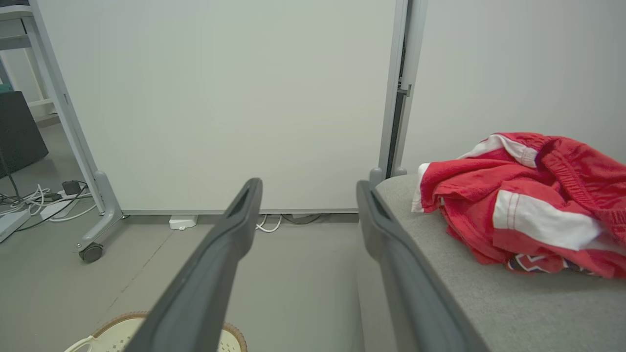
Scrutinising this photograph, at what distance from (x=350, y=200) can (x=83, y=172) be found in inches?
41.59

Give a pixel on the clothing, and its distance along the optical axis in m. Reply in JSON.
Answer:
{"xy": [533, 200], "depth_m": 0.205}

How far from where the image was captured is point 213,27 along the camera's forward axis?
61.6 centimetres

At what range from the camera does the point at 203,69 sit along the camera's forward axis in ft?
2.17

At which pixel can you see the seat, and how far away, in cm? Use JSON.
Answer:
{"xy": [489, 294], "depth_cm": 24.1}

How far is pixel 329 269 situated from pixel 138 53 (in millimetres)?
825

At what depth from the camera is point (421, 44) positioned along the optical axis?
2.050 ft

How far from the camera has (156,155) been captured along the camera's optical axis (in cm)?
78.2

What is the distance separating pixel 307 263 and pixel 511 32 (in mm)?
860

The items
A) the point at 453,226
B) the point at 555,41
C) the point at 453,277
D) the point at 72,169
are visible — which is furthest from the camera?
the point at 72,169

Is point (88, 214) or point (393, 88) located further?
point (88, 214)

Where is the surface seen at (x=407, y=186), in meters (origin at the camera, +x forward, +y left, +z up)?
(0.463, -0.188, -0.023)

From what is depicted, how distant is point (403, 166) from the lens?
2.592 feet

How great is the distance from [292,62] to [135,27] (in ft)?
1.40

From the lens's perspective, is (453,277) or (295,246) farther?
(295,246)

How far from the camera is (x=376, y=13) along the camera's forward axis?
1.961ft

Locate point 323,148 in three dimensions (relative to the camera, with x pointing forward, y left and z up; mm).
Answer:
(764, -41, 81)

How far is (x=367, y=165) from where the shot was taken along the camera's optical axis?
0.79m

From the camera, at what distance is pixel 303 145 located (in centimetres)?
75.9
